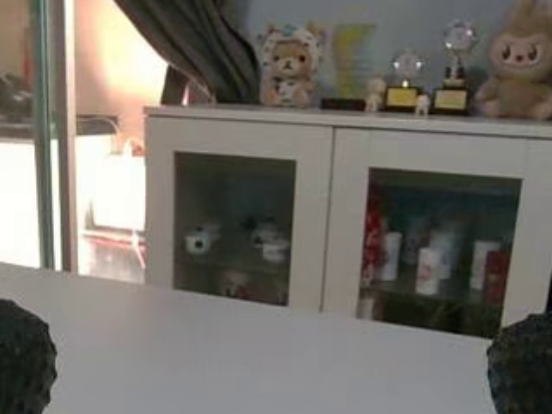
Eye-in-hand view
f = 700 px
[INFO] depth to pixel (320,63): 1325 millimeters.
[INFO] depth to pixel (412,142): 1072 millimeters.
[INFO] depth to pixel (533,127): 1019 millimeters.
